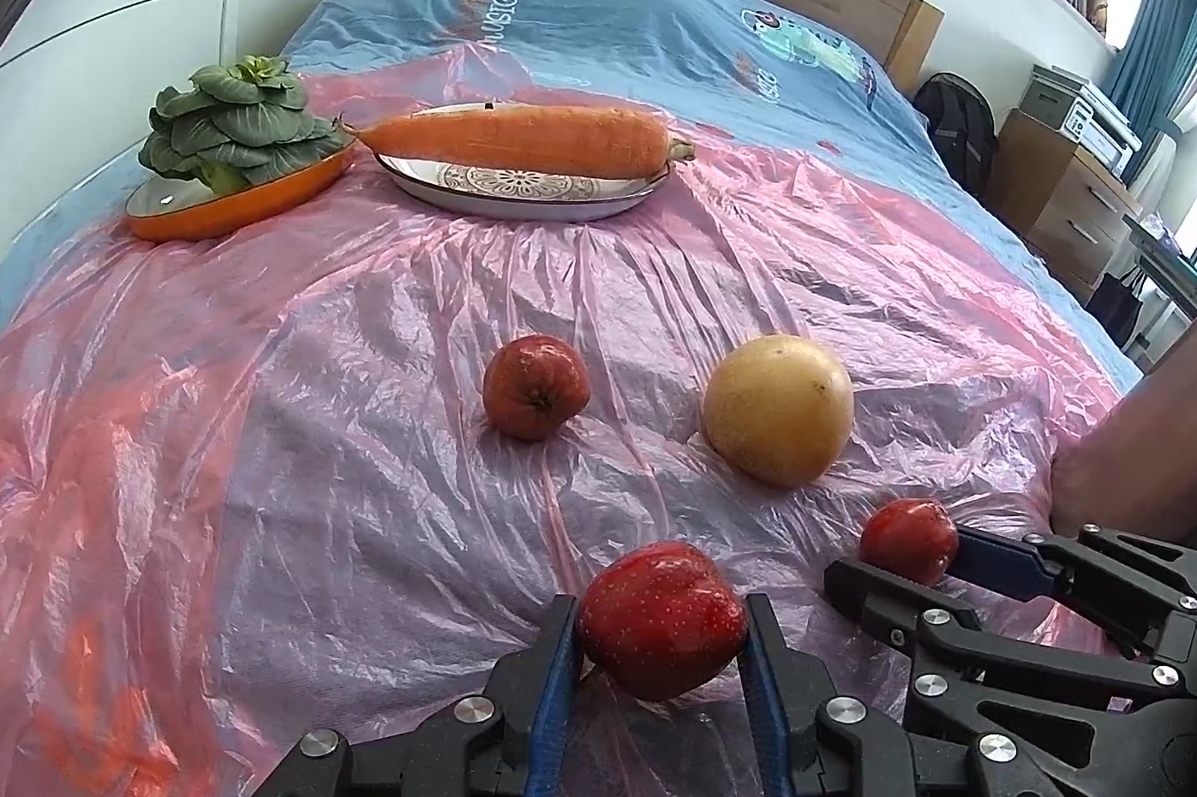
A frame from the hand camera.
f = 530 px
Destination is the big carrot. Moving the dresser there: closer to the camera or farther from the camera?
Closer
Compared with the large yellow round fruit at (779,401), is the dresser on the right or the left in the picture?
Right
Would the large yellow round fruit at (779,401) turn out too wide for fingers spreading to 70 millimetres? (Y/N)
N
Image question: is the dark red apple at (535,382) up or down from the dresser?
Down
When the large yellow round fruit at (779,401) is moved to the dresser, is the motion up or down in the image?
Up
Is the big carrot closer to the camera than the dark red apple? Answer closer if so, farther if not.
Farther
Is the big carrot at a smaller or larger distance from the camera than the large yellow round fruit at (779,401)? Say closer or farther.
Farther
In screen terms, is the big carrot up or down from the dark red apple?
Up
